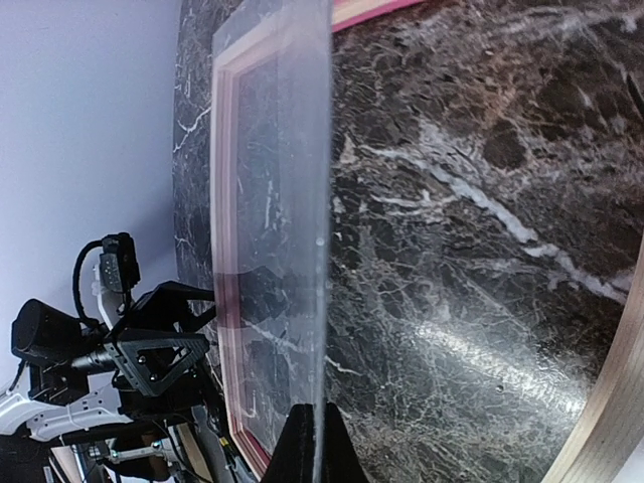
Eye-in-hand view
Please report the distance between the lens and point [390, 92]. 140 mm
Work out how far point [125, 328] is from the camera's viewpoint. 295 mm
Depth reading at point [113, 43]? 506 mm
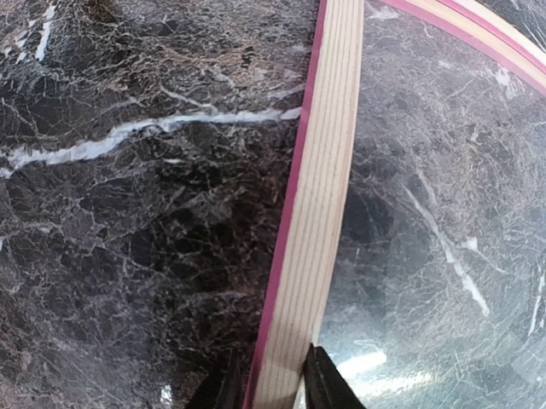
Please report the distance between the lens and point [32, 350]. 91 mm
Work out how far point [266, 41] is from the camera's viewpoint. 113 mm
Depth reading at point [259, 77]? 111 mm
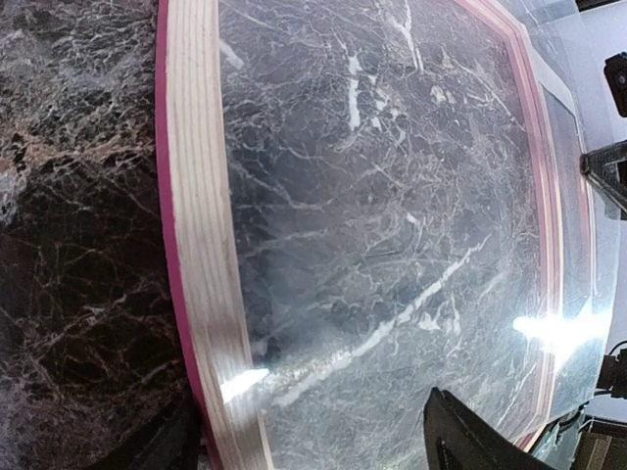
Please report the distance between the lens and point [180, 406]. 82 mm
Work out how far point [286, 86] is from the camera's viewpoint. 121 mm
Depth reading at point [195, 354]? 95 mm
